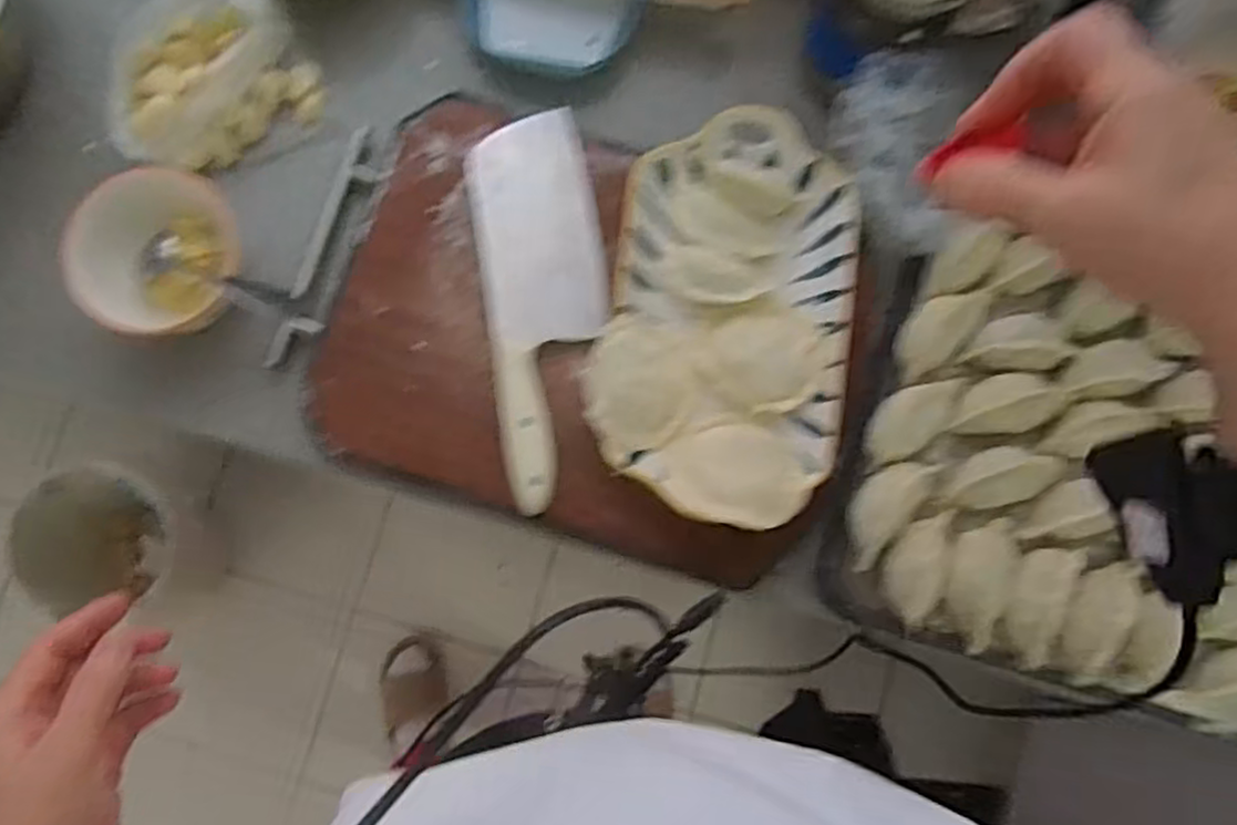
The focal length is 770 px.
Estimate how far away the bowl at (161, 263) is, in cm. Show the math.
Opposite edges: (59, 251), (242, 251)
Physical size ~ 13.3 cm
Apparent size = 242 - 59 = 183 px
Depth = focal length * physical size / apparent size = 770 * 13.3 / 183 = 56.0 cm
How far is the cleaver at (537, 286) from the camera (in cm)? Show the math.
Opposite edges: (501, 128), (550, 503)
Physical size ~ 27.6 cm
Apparent size = sqrt((550 - 501)**2 + (503 - 128)**2) = 378 px
Depth = focal length * physical size / apparent size = 770 * 27.6 / 378 = 56.2 cm
